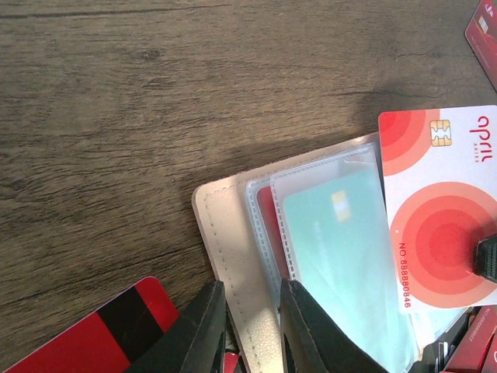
With the least rotation, the arm should get the red card located at <482, 29> off the edge of the image. Should the camera yaw right or left? Answer: left
To grab the red card located at <482, 29>, should the gripper head left or right in the camera's view? Answer: right
